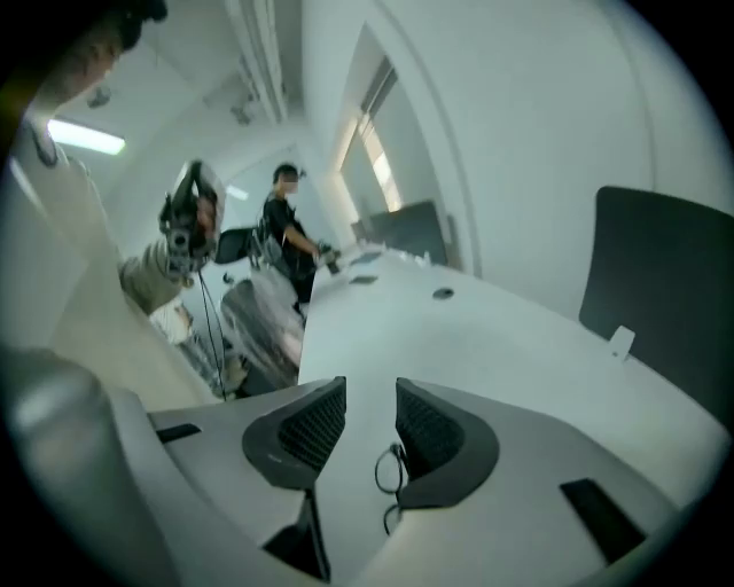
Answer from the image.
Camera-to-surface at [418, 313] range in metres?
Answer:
0.467 metres
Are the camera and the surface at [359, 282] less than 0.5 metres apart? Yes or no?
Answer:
no
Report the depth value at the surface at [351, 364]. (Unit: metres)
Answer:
0.390 metres
